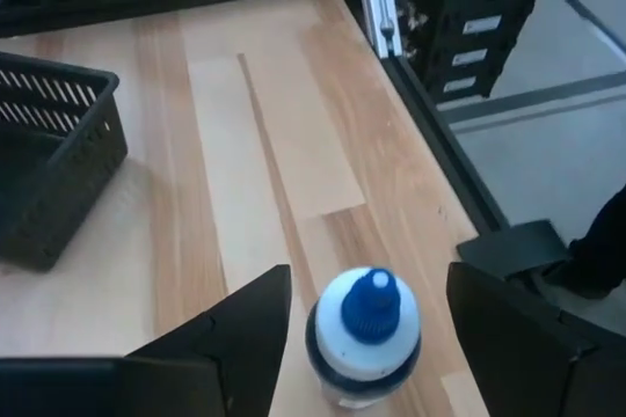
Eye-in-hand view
Estimate how far the small blue-capped bottle near [364, 314] sits to the left or right of the gripper tips. Measure in cm. 0.4 centimeters to the left
How far from the camera would you say the small blue-capped bottle near [364, 314] is? Measure in cm. approximately 8.7 centimeters
